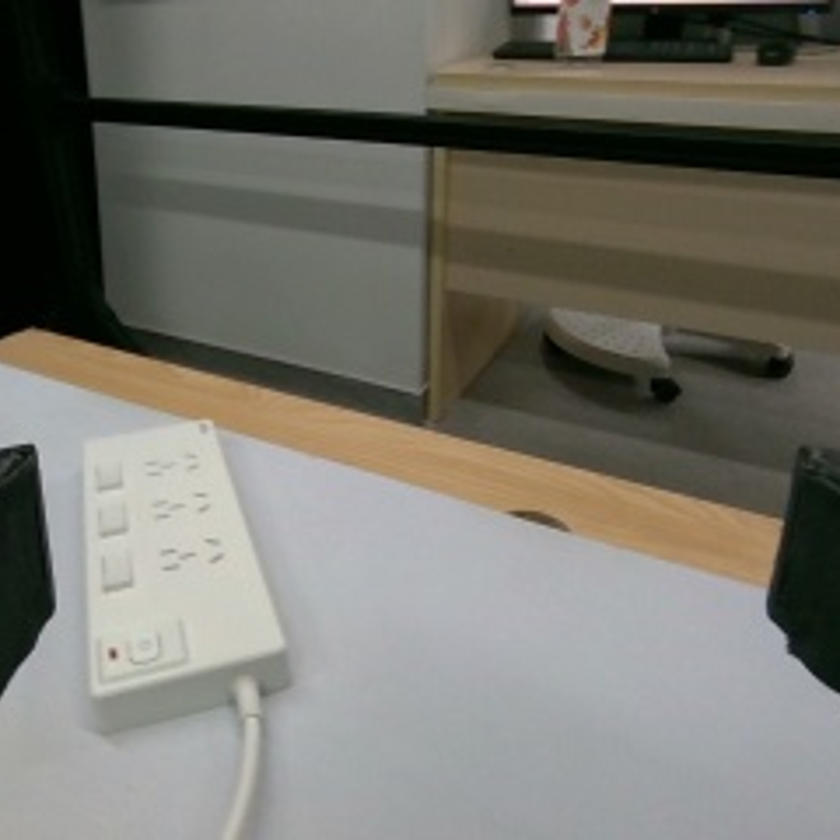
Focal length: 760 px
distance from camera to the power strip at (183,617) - 13.9 in.
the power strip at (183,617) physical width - 3.2 in.
